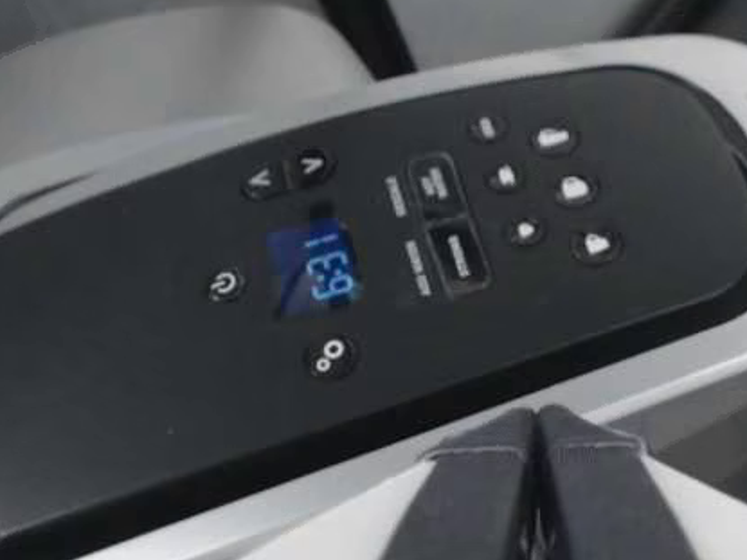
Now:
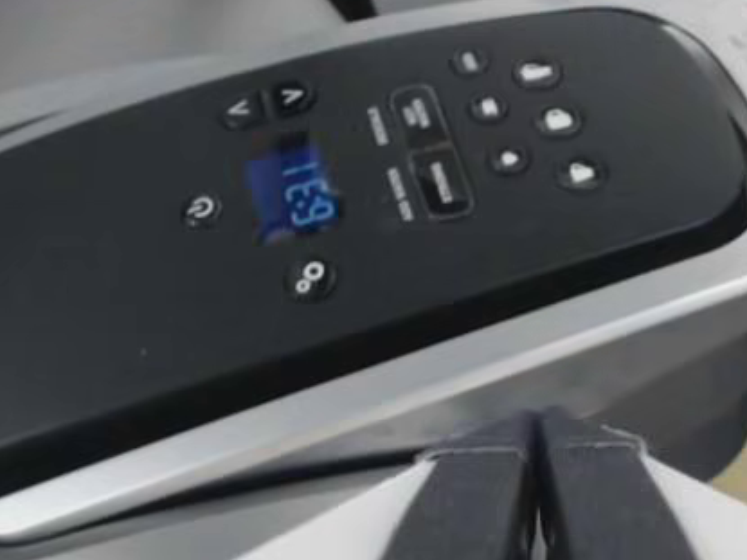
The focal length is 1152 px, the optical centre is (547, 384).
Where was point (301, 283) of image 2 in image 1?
[321, 362]
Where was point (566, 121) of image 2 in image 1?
[581, 190]
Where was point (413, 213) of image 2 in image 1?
[430, 287]
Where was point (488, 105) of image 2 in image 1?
[505, 173]
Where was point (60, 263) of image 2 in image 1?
[88, 338]
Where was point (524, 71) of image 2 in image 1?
[541, 136]
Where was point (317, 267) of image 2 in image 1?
[337, 345]
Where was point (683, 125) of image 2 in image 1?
[698, 191]
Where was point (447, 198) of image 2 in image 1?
[464, 272]
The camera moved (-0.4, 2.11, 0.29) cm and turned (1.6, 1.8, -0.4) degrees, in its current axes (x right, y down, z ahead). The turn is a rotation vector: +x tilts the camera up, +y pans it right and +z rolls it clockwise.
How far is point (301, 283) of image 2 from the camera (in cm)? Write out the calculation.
Same point in image 1: (321, 362)
Lens distortion: small
Without the rotation = (321, 362) rotated by (-1.6, -1.8, 0.4) degrees = (283, 392)
Disparity in y = 392 − 283 = 109 px
Pixels from centre = 392 − 384 = 8 px
Depth = (focal length × move down − pixels from centre × move ahead) / disparity = (1152 × 2.11 − 8 × 0.29) / 109 = (2430.72 − 2.32) / 109 = 2428.4 / 109 = 22.3 cm
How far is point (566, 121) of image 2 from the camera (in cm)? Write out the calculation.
Same point in image 1: (581, 190)
Lens distortion: small
Without the rotation = (581, 190) rotated by (-1.6, -1.8, 0.4) degrees = (546, 223)
Disparity in y = 223 − 121 = 102 px
Pixels from centre = 223 − 384 = -161 px
Depth = (focal length × move down − pixels from centre × move ahead) / disparity = (1152 × 2.11 − (-161) × 0.29) / 102 = (2430.72 − (-46.69)) / 102 = 2477.41 / 102 = 24.3 cm
